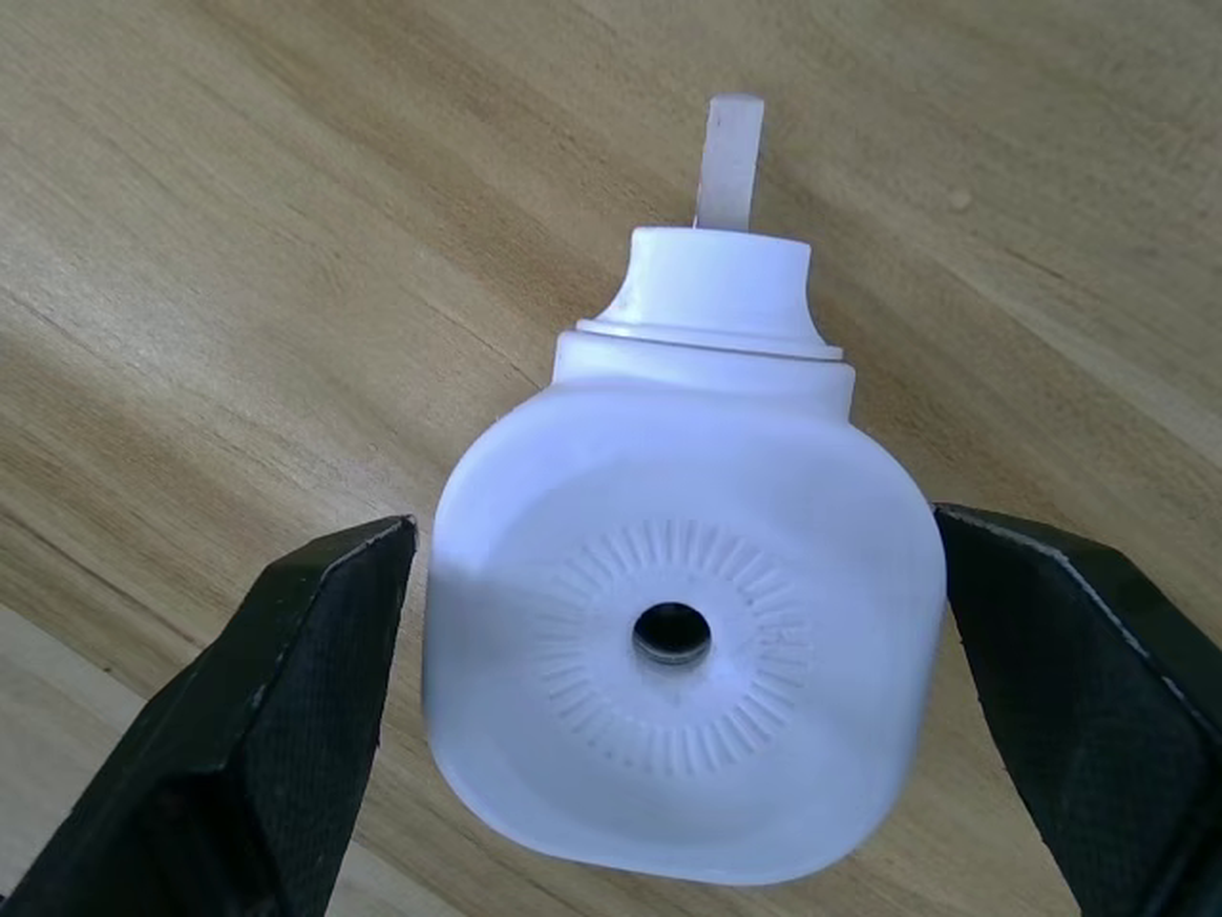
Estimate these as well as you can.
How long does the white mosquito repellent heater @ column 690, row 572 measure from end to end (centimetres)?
7.6
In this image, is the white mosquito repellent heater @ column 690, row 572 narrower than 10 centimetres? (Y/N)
Y.
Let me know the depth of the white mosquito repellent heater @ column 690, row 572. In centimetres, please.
8.1
